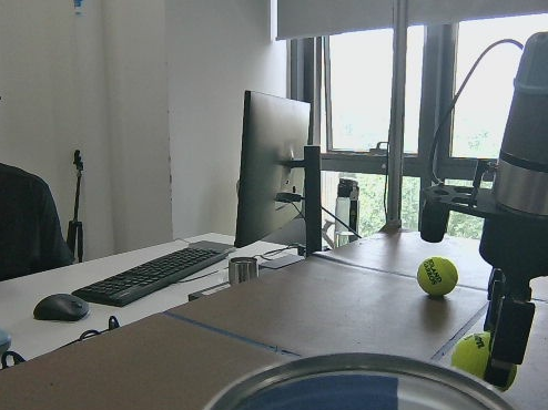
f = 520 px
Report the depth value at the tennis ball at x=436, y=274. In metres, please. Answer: 0.863 metres
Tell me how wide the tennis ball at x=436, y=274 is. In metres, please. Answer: 0.066 metres
